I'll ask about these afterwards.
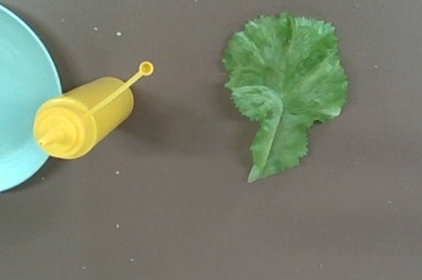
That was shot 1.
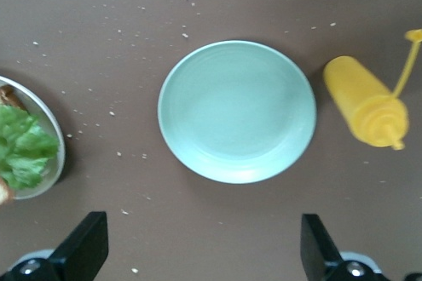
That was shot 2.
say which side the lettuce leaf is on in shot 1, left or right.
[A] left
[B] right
B
